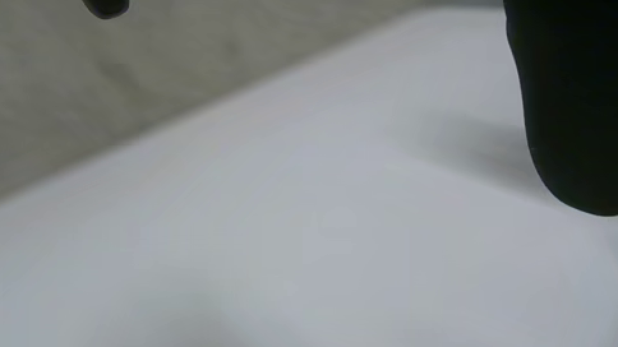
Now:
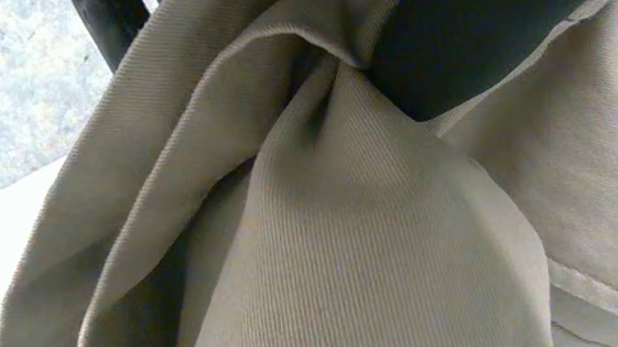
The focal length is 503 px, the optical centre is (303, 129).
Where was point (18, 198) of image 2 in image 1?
out of view
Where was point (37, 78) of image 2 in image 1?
out of view
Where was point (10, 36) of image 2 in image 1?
out of view
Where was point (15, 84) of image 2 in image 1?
out of view
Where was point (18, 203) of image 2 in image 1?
out of view
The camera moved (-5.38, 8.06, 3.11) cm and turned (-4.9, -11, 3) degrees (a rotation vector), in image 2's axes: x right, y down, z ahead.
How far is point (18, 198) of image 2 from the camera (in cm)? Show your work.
Same point in image 1: out of view, so can't triangulate
Depth by eye: about 59.8 cm
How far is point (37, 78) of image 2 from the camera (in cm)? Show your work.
Same point in image 1: out of view, so can't triangulate
Depth by eye: about 62.1 cm
